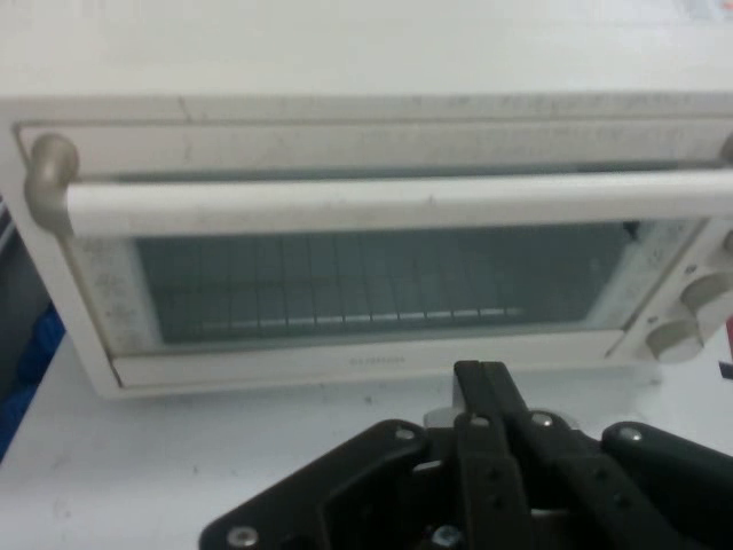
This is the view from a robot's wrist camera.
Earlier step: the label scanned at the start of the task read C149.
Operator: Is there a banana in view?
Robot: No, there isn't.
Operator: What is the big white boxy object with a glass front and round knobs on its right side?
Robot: It is a toaster oven.
Operator: in the picture how much farther away point (210, 378) is than point (126, 46)
Use a full sentence.
Robot: The difference in camera distance, point (210, 378) minus point (126, 46), is 19.4 centimetres.
Operator: Tell me how far into the scene point (168, 393) sits, measured from the camera. Tell me briefly.
Robot: The range from the camera to point (168, 393) is 54.6 centimetres.
Operator: Estimate depth: point (178, 53). Tell me briefly.
Robot: Point (178, 53) is at a depth of 33.8 centimetres.
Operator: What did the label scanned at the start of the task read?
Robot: C149
Operator: The cream toaster oven at (367, 138) or point (22, 303): which one is nearer the camera? Use a full sentence.
Robot: In the depth comparison of the cream toaster oven at (367, 138) and point (22, 303), the closer one is the cream toaster oven at (367, 138).
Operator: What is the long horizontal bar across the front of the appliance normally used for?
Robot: Pulling the door open.
